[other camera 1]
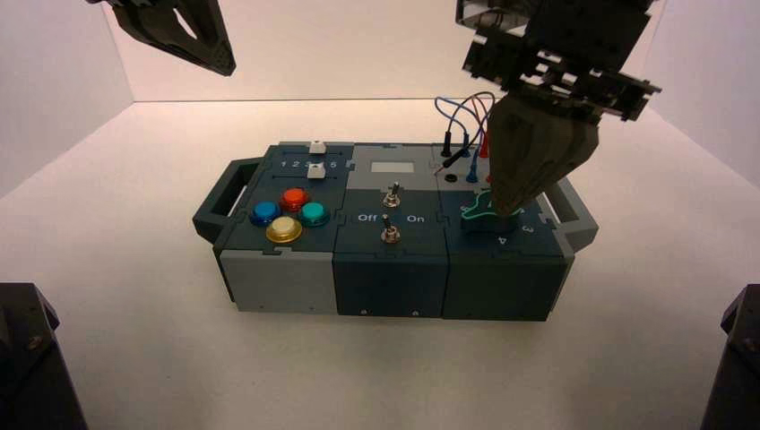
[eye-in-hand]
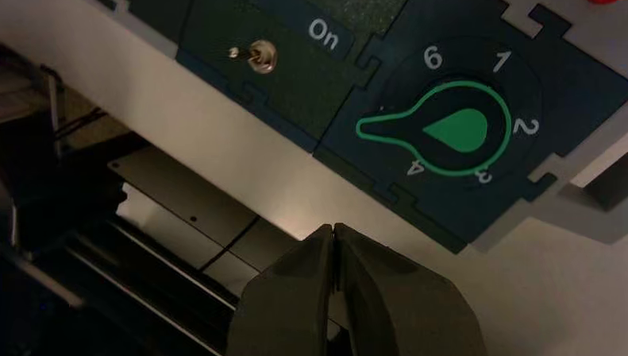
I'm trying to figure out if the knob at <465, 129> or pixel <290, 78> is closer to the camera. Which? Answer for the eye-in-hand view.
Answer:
the knob at <465, 129>
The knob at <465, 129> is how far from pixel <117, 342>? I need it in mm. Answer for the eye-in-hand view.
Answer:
348 mm
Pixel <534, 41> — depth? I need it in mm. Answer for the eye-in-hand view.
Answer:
141 mm
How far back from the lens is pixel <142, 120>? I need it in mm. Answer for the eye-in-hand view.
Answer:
332 mm
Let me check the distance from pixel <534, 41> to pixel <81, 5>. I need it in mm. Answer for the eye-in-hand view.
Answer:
355 mm
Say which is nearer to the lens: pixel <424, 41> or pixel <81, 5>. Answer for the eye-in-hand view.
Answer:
pixel <424, 41>
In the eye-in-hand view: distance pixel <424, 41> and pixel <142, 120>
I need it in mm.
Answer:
283 mm
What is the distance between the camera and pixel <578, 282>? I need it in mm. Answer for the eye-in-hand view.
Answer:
263 mm
